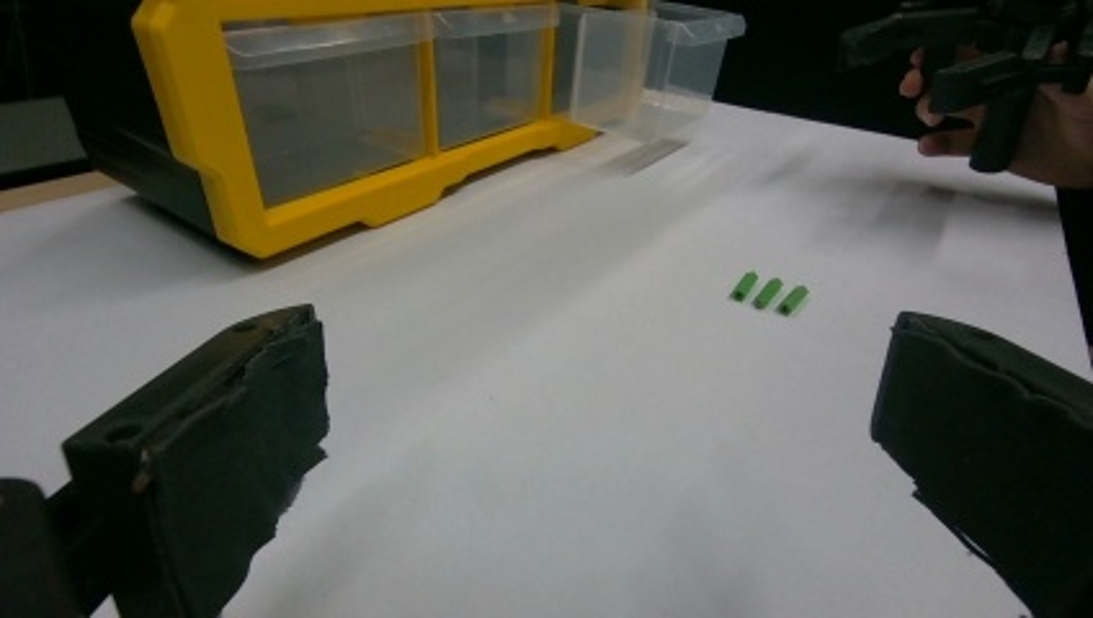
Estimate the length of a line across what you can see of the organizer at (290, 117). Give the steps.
True size ≈ 37.2 cm
Edges: (78, 128), (674, 128)
Size in the image = 674 − 78 = 596 px
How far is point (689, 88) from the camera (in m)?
0.425
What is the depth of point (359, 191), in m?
0.303
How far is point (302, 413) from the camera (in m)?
0.083
